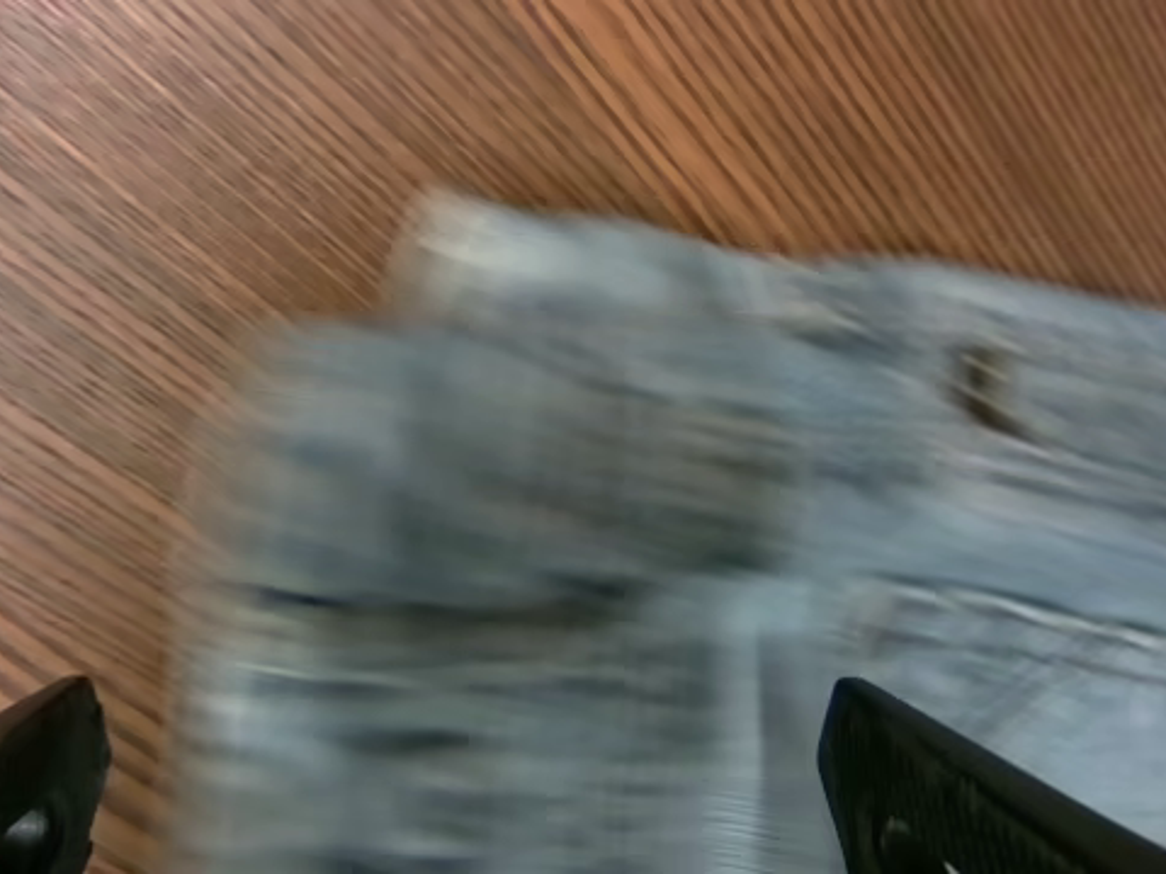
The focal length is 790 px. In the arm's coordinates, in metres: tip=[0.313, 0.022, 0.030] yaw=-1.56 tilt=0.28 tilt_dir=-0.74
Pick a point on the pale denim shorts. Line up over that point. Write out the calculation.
Pale denim shorts: pixel (688, 477)
Spot straight below the gripper: (416, 573)
Gap right in the image: about 0.049 m
Gap up in the image: about 0.015 m
Image right, in the arm's axes = (cos(yaw), sin(yaw)) = (cos(-1.56), sin(-1.56)) = (0.011, -1.000)
Image up, in the arm's axes = (-sin(yaw), cos(yaw)) = (1.000, 0.011)
Move = gap right * image right + gap up * image up = 0.049 * (0.011, -1.000) + 0.015 * (1.000, 0.011) = (0.016, -0.049) m
Goal = tip + move = (0.313, 0.022) + (0.016, -0.049) = (0.329, -0.027) m
Distance to move = sqrt(0.016^2 + (-0.049)^2) = 0.052 m
Already lined up (within 0.02 m)? 0.052 >= 0.02, so no
